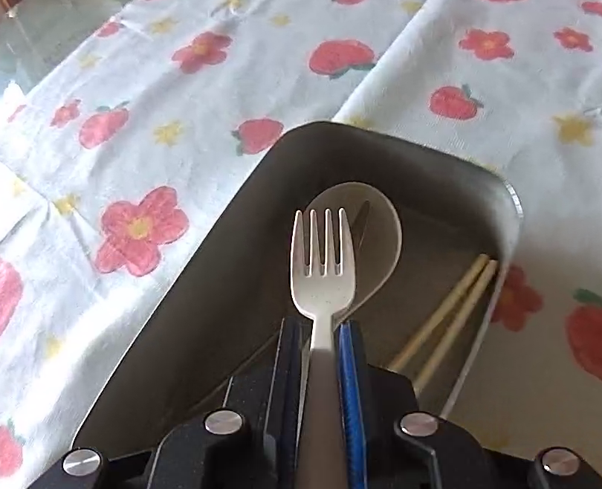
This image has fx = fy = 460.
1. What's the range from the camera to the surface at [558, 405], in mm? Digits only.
179
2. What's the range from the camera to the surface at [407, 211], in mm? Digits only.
241
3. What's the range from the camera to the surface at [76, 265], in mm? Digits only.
273
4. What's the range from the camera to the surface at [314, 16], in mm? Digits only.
367
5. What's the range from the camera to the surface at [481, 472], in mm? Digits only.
66
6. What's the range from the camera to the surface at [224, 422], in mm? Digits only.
80
